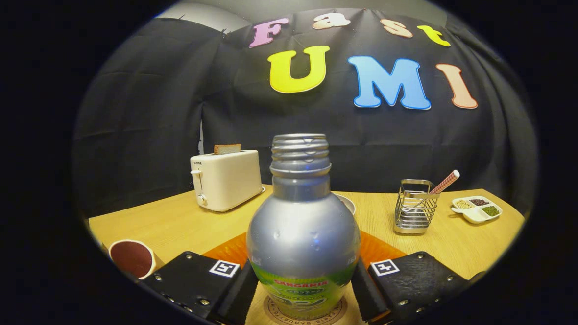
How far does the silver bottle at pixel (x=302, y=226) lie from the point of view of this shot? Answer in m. 0.068
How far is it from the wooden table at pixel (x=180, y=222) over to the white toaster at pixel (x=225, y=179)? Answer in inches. 7.0
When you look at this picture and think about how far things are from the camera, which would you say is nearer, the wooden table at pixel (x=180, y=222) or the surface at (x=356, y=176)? wooden table at pixel (x=180, y=222)
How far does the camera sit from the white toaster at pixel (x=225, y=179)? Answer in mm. 381
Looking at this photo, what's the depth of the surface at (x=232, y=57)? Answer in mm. 756
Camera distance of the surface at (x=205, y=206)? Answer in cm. 37.4
